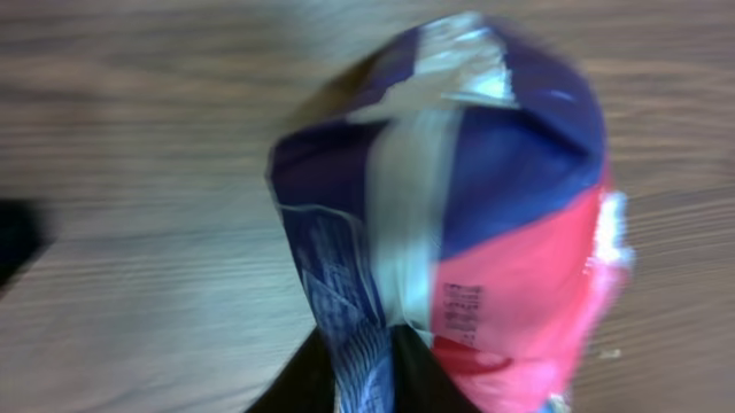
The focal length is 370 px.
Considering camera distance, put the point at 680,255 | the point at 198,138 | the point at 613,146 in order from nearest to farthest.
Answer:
1. the point at 198,138
2. the point at 613,146
3. the point at 680,255

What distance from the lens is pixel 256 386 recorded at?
0.700 ft

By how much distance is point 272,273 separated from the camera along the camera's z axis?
189mm

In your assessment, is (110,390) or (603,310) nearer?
(110,390)

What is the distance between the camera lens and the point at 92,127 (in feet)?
0.482

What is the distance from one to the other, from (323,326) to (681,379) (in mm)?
373

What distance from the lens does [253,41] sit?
0.487 ft

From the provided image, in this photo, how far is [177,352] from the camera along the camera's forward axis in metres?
0.194

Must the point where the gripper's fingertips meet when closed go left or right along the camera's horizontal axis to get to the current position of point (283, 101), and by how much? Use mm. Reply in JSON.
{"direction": "left", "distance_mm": 35}

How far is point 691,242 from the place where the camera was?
9.82 inches

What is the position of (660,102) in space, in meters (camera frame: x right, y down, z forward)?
(0.162, -0.056, 0.202)

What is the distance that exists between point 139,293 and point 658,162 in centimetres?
29.2

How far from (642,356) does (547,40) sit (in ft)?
0.846

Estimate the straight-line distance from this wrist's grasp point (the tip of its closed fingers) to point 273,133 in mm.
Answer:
103

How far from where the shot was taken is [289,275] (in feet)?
0.629

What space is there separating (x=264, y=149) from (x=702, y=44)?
0.231 m

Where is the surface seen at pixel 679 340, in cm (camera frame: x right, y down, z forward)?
(24.6, 10.6, 28.8)

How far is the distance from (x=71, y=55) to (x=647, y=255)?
1.074ft

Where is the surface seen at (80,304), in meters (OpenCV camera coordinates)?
(-0.133, 0.047, 0.173)

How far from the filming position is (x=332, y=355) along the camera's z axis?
8.2 cm

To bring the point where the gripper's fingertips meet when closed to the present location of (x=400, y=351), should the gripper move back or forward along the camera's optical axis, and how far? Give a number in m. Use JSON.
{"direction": "back", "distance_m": 0.018}

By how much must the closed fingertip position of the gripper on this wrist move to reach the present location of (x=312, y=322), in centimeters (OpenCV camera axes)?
(-2.8, 3.0, 11.1)

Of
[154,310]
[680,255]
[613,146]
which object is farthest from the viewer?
[680,255]

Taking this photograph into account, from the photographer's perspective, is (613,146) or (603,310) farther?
(603,310)

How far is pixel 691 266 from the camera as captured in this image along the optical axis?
259 millimetres
